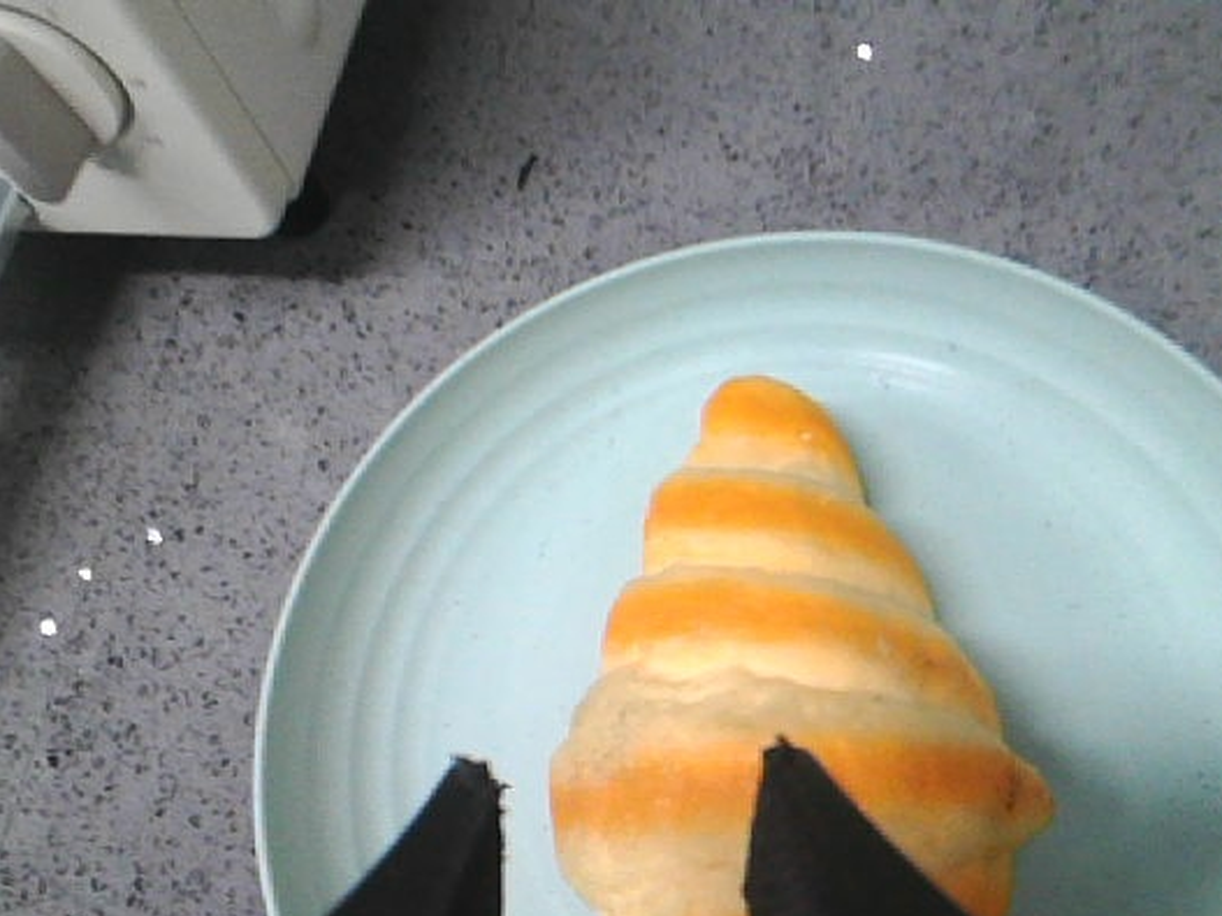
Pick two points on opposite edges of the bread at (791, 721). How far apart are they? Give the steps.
Physical span ≈ 7.4 cm
Edge pixels: (559, 857), (946, 631)
Span in pixels = √((946 - 559)² + (857 - 631)²) = 448 px
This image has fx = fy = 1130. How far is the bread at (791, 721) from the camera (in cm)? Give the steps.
Depth = focal length × physical span / span in pixels = 1130 × 7.4 / 448 = 18.7 cm
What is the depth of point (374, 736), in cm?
22.8
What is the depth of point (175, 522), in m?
0.271
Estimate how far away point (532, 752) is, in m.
0.229
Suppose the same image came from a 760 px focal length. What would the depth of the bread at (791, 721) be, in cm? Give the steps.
Depth = focal length × physical span / span in pixels = 760 × 7.4 / 448 = 12.6 cm
